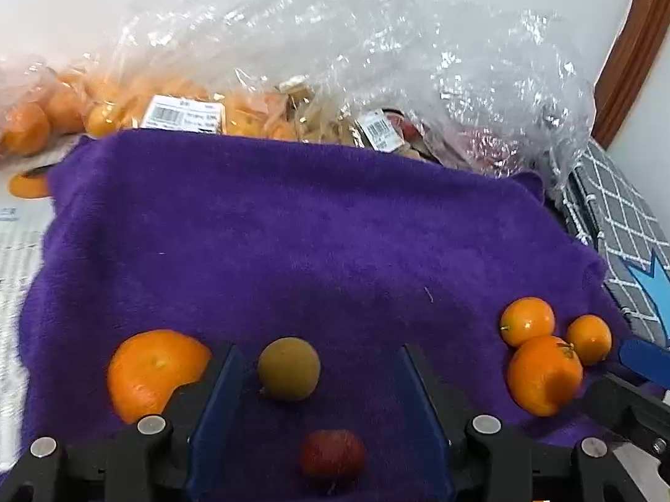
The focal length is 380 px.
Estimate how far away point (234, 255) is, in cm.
19.9
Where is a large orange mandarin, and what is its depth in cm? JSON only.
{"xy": [153, 373], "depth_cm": 11.3}
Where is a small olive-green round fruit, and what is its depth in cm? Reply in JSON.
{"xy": [289, 368], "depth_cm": 14.1}
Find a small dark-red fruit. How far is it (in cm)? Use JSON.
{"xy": [332, 454], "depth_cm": 12.0}
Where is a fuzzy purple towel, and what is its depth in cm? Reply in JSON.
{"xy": [300, 234], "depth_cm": 22.6}
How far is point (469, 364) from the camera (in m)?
0.19
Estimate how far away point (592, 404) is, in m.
0.11
